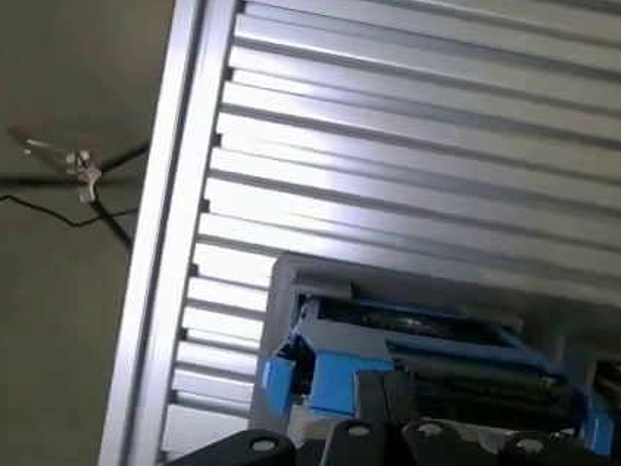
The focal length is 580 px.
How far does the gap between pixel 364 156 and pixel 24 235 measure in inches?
43.97

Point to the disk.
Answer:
[352,368]

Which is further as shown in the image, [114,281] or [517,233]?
[114,281]

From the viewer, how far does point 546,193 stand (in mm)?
343

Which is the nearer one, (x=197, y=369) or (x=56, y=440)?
(x=197, y=369)

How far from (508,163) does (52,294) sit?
1149 millimetres

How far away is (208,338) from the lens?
0.361 m

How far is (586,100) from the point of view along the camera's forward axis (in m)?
0.338

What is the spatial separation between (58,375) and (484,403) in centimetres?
125.6

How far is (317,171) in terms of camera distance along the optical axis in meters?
0.349

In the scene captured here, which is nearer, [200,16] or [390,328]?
[390,328]

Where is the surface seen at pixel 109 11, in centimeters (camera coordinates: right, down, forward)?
(-42.4, -47.1, 123.4)

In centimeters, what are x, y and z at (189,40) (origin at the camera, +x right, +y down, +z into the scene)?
(-7.2, -11.5, 34.8)

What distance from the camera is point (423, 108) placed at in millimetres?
343

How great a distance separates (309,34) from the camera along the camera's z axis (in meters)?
0.345

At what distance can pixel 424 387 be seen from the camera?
195 millimetres

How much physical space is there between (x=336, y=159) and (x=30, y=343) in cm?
114.4

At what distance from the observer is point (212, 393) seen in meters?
0.362
